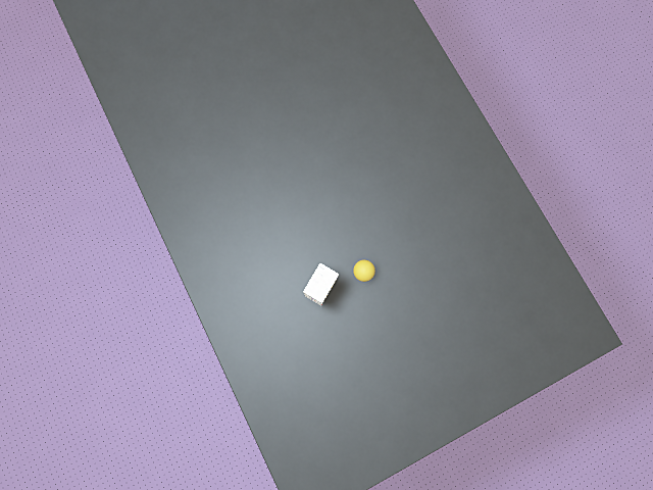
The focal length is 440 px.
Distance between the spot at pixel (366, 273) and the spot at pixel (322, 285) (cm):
12.3
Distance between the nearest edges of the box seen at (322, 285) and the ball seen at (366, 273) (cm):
3.5
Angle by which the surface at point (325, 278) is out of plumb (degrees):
90
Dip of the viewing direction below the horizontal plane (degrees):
80
